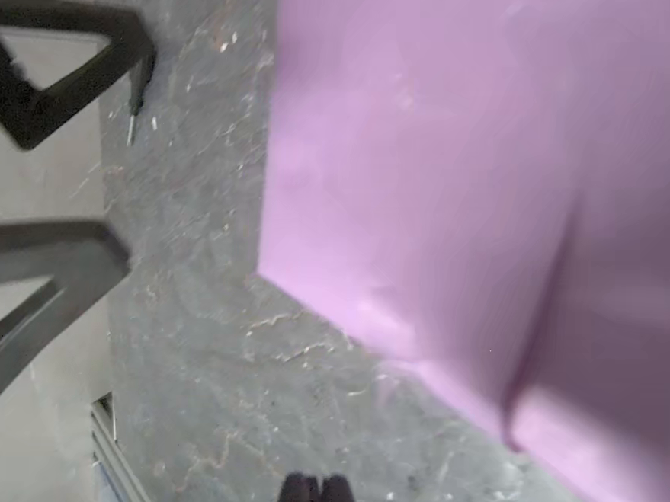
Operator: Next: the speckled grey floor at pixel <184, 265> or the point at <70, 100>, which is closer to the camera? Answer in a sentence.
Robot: The point at <70, 100> is in front.
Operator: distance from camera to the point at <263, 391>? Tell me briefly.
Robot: Looks like 345 mm.
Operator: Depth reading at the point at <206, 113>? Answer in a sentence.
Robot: The depth is 350 mm.
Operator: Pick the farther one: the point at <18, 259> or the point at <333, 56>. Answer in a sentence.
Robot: The point at <333, 56> is the more distant one.
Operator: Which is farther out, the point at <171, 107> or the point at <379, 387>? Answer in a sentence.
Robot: The point at <171, 107> is further away.
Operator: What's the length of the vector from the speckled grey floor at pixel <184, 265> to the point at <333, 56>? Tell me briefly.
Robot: About 309 mm, straight-line.
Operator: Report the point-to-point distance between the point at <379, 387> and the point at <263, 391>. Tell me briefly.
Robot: Estimated: 113 mm.
